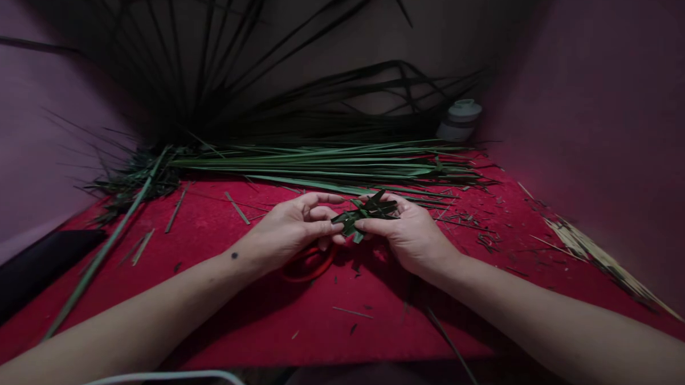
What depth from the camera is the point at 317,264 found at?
9.20 inches

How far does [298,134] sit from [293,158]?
4.59 inches

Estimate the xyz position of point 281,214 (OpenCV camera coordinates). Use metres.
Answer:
(-0.060, 0.029, 0.187)

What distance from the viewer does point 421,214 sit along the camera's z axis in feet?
0.622

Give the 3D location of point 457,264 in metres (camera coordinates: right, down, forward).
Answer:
(0.100, 0.084, 0.153)

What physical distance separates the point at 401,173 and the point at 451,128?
23.4 centimetres

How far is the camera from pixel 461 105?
1.220 feet

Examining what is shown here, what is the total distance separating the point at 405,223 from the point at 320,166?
240 millimetres

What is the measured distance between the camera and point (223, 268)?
16.1cm

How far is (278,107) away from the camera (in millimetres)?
418

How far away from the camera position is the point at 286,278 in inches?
8.82

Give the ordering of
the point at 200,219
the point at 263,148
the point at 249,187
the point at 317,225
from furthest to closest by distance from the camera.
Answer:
the point at 263,148, the point at 249,187, the point at 200,219, the point at 317,225

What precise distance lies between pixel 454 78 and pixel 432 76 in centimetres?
5.5

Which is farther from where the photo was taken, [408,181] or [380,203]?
[408,181]

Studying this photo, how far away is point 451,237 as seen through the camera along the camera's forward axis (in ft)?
0.820

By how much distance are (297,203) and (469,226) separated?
9.92 inches

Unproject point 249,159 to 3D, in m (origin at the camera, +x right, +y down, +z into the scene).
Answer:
(-0.194, -0.092, 0.393)

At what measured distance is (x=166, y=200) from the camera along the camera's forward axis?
0.350m

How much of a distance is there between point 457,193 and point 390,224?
0.212m

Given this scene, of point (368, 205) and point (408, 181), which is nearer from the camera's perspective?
point (368, 205)

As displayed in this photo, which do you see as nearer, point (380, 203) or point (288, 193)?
point (380, 203)

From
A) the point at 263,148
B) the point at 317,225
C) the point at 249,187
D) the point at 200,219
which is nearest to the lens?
the point at 317,225

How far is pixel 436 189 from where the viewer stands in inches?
12.71
